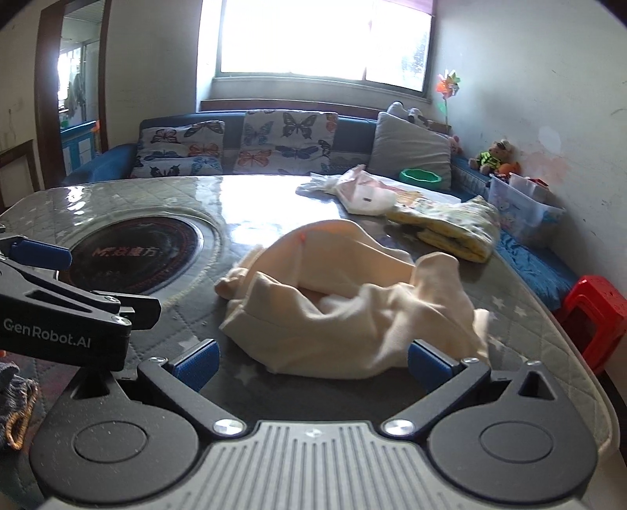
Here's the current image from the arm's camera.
Q: Where along the depth axis is the surface at 370,61, counting from the camera?
A) 1.30 meters
B) 3.89 meters
C) 0.75 meters
D) 2.25 meters
A: D
Q: Tell me how far into the scene the surface at 76,154 sits, measured from the camera.
A) 1.08 meters
B) 0.50 meters
C) 2.32 meters
D) 0.24 meters
A: C
Q: What distance separates the surface at 386,125 from the camera?
A) 1.78 meters
B) 0.43 meters
C) 0.87 meters
A: A
Q: am i right that the table at 129,203 is further from camera than the garment at 345,310
A) No
B) Yes
A: B
Q: Tell me the distance between the surface at 370,61 and the table at 129,203.
A) 4.69 meters
B) 2.75 meters
A: B
Q: How far back from the lens is the surface at 496,89?
A) 0.77 meters
B) 1.47 meters
C) 0.40 meters
D) 2.80 meters
A: B
